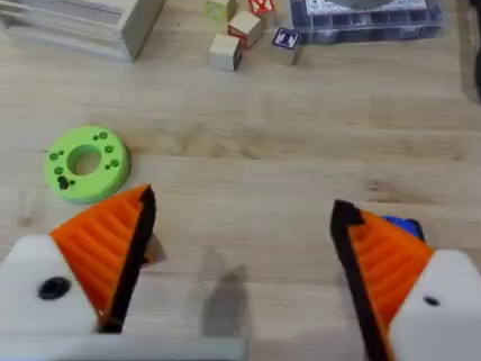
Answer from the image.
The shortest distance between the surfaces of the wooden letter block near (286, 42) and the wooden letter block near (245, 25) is 24mm.
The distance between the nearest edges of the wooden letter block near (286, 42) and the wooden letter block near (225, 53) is 38mm.
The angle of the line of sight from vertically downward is 23°.
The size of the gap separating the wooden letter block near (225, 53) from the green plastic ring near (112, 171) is 146mm.
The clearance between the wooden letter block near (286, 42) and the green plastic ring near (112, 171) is 209mm.
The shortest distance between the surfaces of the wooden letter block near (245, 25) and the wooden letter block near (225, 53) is 10mm.
